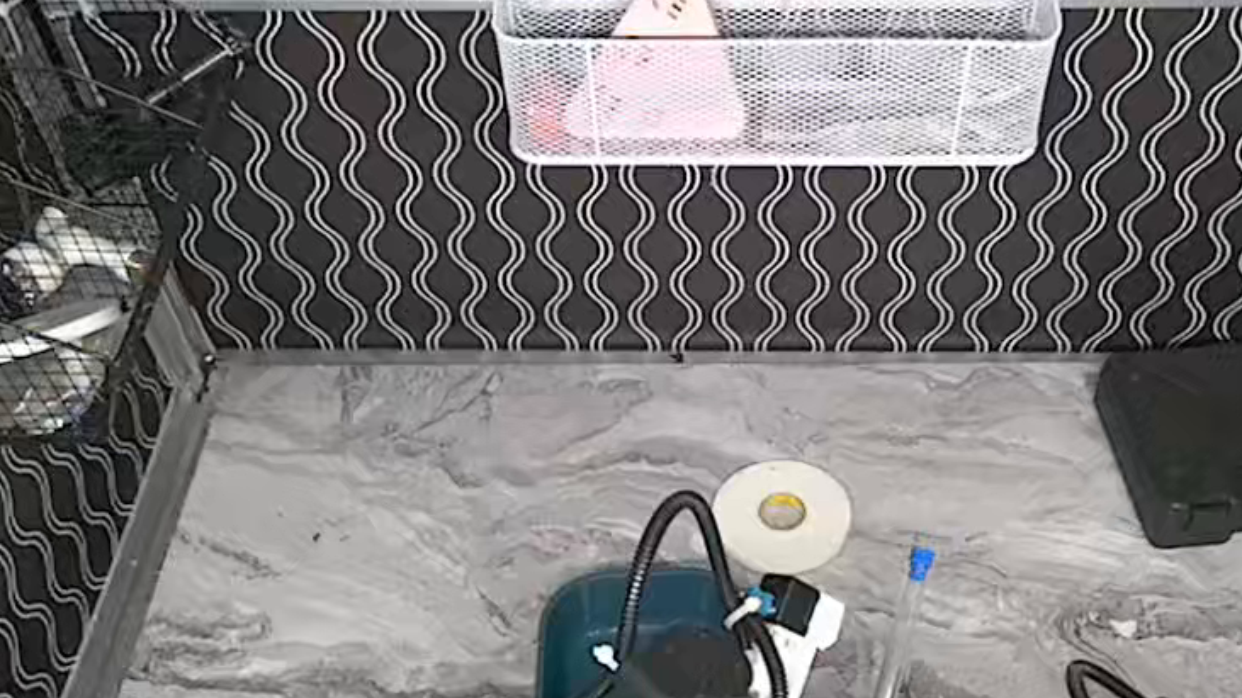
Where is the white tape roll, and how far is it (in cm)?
(773, 518), 110.9 cm
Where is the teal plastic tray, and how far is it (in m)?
(581, 612), 0.986 m
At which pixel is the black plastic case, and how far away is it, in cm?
(1219, 439), 109.8 cm
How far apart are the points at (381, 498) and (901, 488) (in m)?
0.464
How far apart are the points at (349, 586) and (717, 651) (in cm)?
50.7
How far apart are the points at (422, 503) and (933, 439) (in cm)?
46.9
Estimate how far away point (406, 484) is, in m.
1.139
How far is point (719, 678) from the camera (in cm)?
65.4
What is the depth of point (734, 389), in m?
1.213
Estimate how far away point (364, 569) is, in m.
1.077
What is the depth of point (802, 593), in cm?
75.7
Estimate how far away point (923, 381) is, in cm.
122.2
